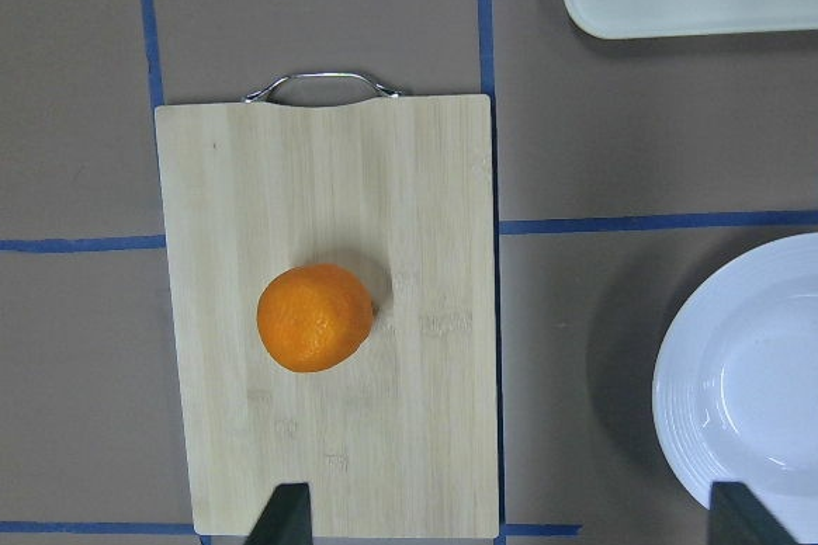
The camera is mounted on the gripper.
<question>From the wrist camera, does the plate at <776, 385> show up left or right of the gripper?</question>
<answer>right</answer>
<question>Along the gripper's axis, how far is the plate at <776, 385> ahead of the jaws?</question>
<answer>approx. 0.312 metres</answer>
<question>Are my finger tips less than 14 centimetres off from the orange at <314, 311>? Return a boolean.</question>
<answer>false</answer>
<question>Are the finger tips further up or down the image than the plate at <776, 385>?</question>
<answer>down</answer>
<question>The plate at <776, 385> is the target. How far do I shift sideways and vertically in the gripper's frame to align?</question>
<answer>right by 0.221 metres, then down by 0.066 metres</answer>
